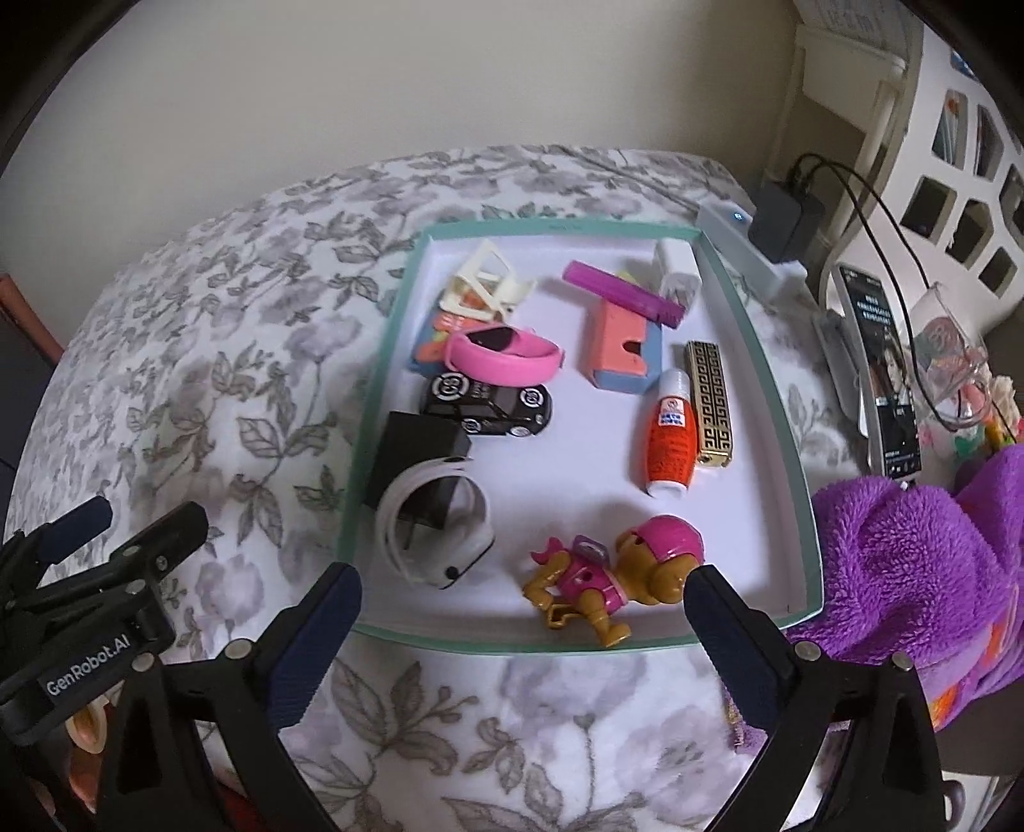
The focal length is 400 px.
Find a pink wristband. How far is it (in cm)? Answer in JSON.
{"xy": [506, 355], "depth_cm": 19.1}
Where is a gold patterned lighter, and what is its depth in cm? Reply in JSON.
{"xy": [710, 399], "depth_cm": 19.8}
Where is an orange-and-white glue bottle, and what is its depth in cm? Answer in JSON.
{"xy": [669, 442], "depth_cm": 18.4}
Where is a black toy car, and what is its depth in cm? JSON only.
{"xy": [489, 405], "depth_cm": 19.6}
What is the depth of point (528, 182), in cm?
35.0
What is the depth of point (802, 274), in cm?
24.4
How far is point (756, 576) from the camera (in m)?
0.167
